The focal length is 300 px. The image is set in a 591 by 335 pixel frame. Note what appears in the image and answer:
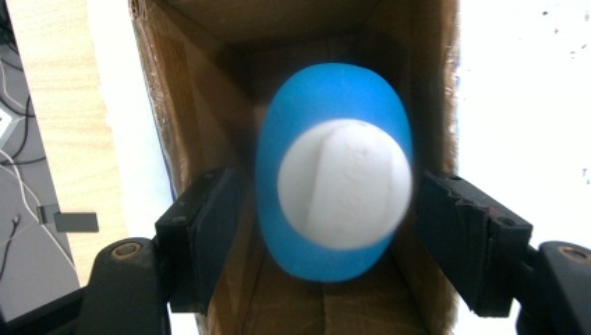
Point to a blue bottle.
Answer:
(335, 173)

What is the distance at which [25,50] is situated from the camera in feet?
0.92

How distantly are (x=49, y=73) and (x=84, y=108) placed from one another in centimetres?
4.4

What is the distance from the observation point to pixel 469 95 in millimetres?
253

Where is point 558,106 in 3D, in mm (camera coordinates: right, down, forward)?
(220, -51, 251)

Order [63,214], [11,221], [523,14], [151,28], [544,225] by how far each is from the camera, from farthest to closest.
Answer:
[11,221] > [63,214] > [544,225] > [523,14] > [151,28]

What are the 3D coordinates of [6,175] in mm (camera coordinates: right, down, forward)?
(-319, 8, 331)

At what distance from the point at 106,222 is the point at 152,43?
280 mm

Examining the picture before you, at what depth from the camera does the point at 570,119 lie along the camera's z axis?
0.829 ft

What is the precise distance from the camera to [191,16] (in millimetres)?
126

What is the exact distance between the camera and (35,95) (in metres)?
0.29

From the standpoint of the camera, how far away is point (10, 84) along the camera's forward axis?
31.6cm

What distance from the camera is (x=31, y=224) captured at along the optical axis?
33.8 cm

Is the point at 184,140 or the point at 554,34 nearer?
the point at 184,140

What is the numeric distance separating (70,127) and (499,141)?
0.40 metres

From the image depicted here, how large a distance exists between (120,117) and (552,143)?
38.5 cm

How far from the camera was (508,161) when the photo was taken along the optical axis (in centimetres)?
26.2

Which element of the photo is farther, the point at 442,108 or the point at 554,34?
the point at 554,34
